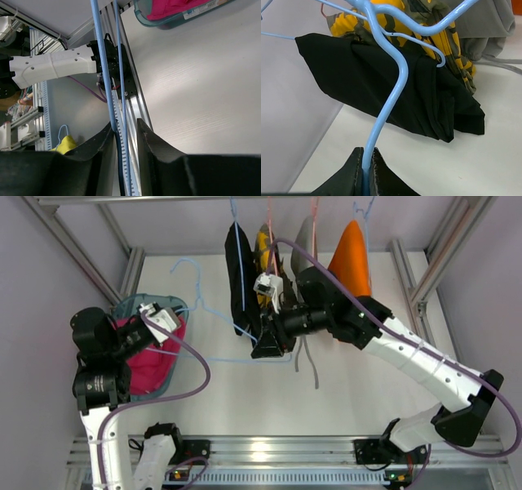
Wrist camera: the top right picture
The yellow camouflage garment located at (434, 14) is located 9.0 inches from the end effector's fingertips.
